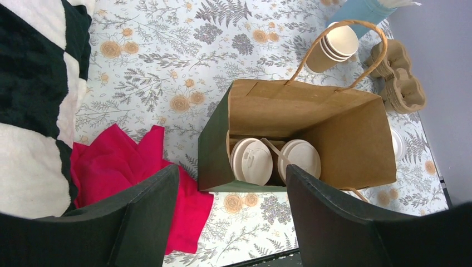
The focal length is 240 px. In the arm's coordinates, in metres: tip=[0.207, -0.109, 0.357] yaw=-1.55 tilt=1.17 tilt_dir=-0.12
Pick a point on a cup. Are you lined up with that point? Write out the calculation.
Cup: at (250, 158)
Where the gripper would land, going straight down: (180, 191)
Offset right in the image ≈ 0.096 m
Offset up in the image ≈ 0.049 m
Image right, in the arm's axes = (cos(yaw), sin(yaw)) = (cos(-1.55), sin(-1.55)) = (0.021, -1.000)
Image up, in the arm's axes = (-sin(yaw), cos(yaw)) = (1.000, 0.021)
Move = offset right * image right + offset up * image up = 0.096 * (0.021, -1.000) + 0.049 * (1.000, 0.021) = (0.051, -0.095) m
New position = tip + move = (0.207, -0.109) + (0.051, -0.095) = (0.258, -0.204) m
Distance to move = sqrt(0.051^2 + (-0.095)^2) = 0.108 m
Lined up (within 0.02 m)? 0.108 >= 0.02, so no
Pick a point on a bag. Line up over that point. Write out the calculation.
Bag: at (284, 110)
Where the gripper would land, going straight down: (180, 191)
Offset right in the image ≈ 0.130 m
Offset up in the image ≈ 0.113 m
Image right, in the arm's axes = (cos(yaw), sin(yaw)) = (cos(-1.55), sin(-1.55)) = (0.021, -1.000)
Image up, in the arm's axes = (-sin(yaw), cos(yaw)) = (1.000, 0.021)
Move = offset right * image right + offset up * image up = 0.130 * (0.021, -1.000) + 0.113 * (1.000, 0.021) = (0.116, -0.128) m
New position = tip + move = (0.207, -0.109) + (0.116, -0.128) = (0.323, -0.237) m
Distance to move = sqrt(0.116^2 + (-0.128)^2) = 0.173 m
Already lined up (within 0.02 m)? 0.173 >= 0.02, so no
